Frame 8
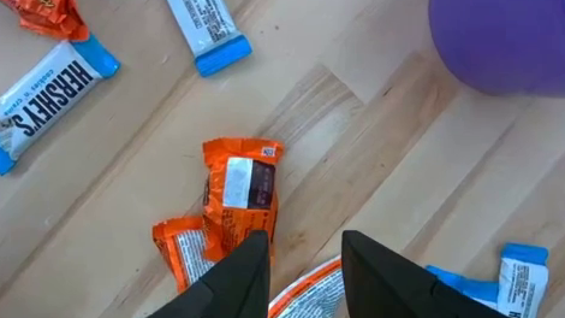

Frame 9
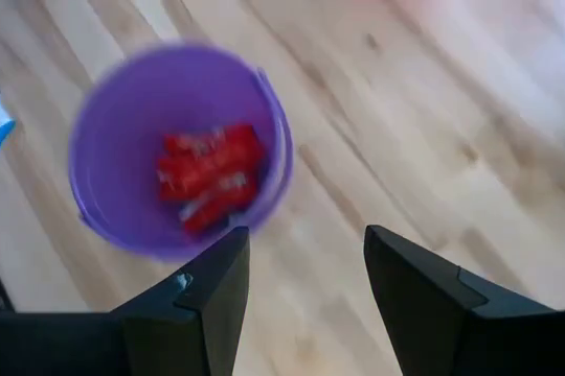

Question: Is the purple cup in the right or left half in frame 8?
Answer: Right.

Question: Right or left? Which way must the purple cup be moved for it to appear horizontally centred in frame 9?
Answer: Right.

